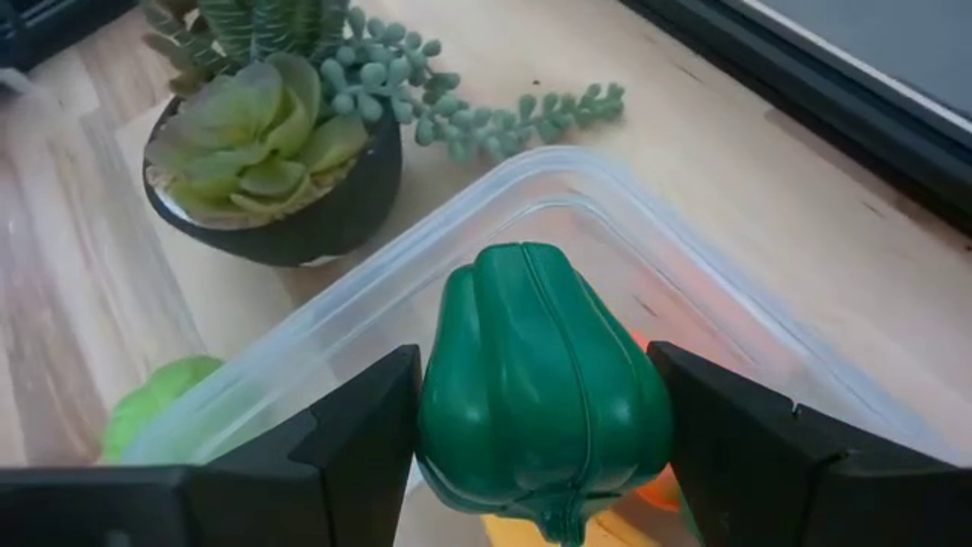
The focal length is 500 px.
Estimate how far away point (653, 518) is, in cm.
15.0
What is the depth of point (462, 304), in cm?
9.7
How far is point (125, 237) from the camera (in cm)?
25.7
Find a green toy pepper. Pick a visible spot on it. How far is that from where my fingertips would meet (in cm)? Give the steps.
Where the fingertips would meet: at (535, 360), depth ~ 10.9 cm
Green toy pepper: at (544, 411), depth ~ 7.8 cm
Ahead = object depth - fingertip depth = 7.8 - 10.9 = -3.1 cm
Right of the fingertips ~ -0.2 cm
Down from the fingertips ~ 0.3 cm
Distance = sqrt(ahead**2 + right**2 + down**2) = sqrt((-3.1)**2 + (-0.2)**2 + 0.3**2) = 3.1 cm
